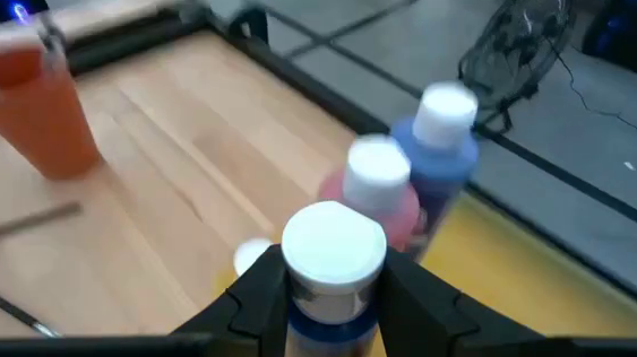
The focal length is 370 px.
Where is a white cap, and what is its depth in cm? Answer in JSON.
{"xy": [448, 105], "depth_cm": 17.9}
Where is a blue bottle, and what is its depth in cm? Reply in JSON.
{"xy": [432, 135], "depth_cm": 18.2}
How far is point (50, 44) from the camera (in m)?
0.289
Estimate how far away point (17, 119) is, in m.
0.287
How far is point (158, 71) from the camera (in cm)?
47.5
